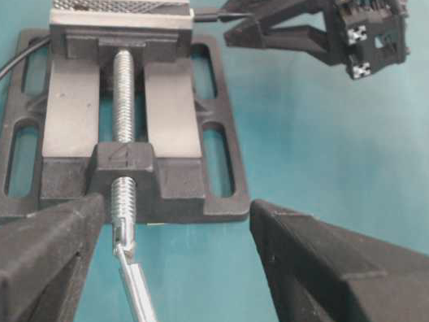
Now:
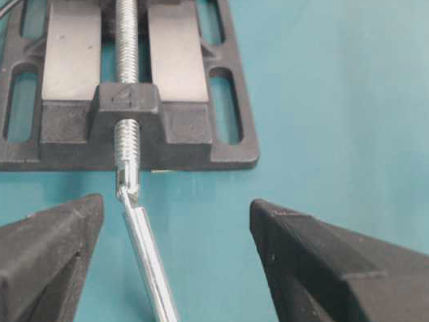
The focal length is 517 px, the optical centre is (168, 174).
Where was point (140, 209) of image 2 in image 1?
[135, 265]
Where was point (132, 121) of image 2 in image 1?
[129, 179]
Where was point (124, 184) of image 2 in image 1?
[121, 241]
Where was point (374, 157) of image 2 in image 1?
[361, 208]
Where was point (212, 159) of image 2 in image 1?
[205, 212]
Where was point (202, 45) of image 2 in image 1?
[196, 102]
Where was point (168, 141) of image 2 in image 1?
[163, 196]
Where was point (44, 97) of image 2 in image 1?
[44, 154]
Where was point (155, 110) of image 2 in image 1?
[150, 168]
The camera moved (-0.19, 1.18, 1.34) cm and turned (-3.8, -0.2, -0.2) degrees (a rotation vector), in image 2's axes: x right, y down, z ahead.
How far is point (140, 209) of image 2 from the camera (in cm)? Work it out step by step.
Same point in image 1: (135, 265)
Lens distortion: small
Corrected for the turn = (135, 265) rotated by (3.8, 0.2, 0.2) degrees = (137, 230)
Disparity in y = 230 - 209 = 21 px
Pixels from centre = 230 - 174 = 56 px
Depth = (focal length * move down - pixels from centre * move ahead) / disparity = (517 * 1.18 - 56 * 1.34) / 21 = (610.06 - 75.04) / 21 = 535.02 / 21 = 25.5 cm
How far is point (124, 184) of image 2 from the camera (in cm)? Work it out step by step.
Same point in image 1: (121, 241)
Lens distortion: small
Corrected for the turn = (121, 241) rotated by (3.8, 0.2, 0.2) degrees = (123, 206)
Disparity in y = 206 - 184 = 22 px
Pixels from centre = 206 - 174 = 32 px
Depth = (focal length * move down - pixels from centre * move ahead) / disparity = (517 * 1.18 - 32 * 1.34) / 22 = (610.06 - 42.88) / 22 = 567.18 / 22 = 25.8 cm
